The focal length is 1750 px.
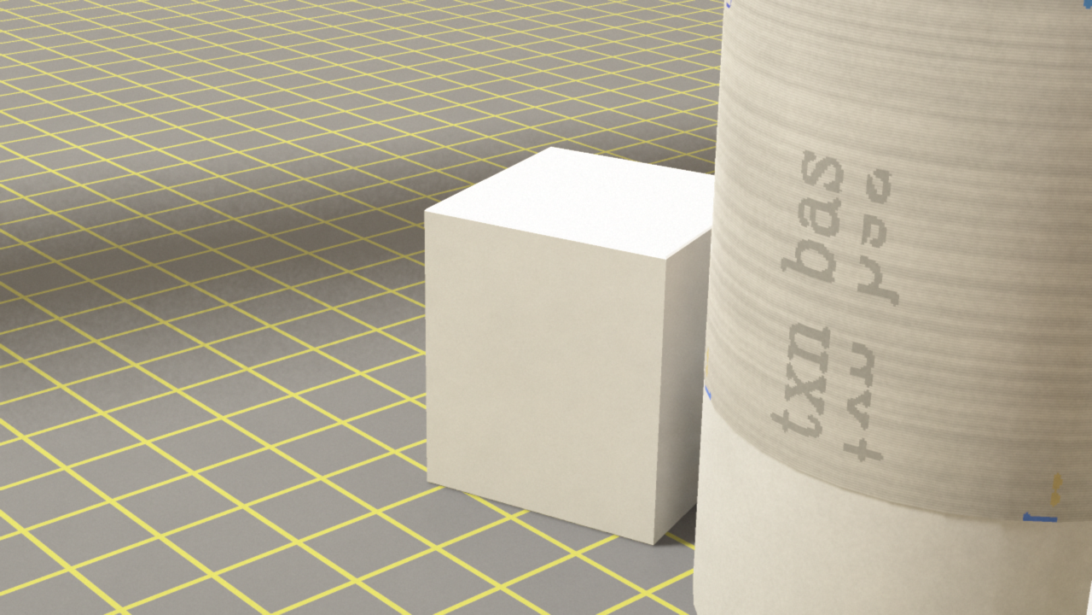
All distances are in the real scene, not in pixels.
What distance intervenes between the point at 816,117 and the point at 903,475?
5.2cm

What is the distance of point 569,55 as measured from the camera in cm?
66.1

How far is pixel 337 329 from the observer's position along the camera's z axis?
40.7cm

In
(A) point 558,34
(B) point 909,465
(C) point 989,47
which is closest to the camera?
(C) point 989,47

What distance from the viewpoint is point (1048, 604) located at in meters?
0.248

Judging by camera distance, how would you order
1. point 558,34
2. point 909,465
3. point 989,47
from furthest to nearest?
point 558,34
point 909,465
point 989,47

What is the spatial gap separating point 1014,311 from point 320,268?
244 millimetres

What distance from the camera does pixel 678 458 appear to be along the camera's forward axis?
31.8 centimetres

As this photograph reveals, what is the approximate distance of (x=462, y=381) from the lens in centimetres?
32.4

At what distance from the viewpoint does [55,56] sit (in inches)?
25.44

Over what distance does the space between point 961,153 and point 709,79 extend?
41.0cm

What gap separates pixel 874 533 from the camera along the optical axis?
9.86 inches

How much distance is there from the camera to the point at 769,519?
0.865 ft

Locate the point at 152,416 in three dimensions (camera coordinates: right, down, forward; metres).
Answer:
(-0.081, 0.022, 0.362)

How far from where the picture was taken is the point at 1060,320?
0.760 ft

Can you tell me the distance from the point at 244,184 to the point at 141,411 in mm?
154

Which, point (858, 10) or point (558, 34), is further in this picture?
point (558, 34)

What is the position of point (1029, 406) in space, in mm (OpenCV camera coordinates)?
(65, 13, 236)

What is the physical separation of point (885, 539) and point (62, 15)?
54.3cm

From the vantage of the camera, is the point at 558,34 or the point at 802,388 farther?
the point at 558,34

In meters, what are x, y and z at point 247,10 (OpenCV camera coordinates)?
(-0.123, -0.123, 0.725)
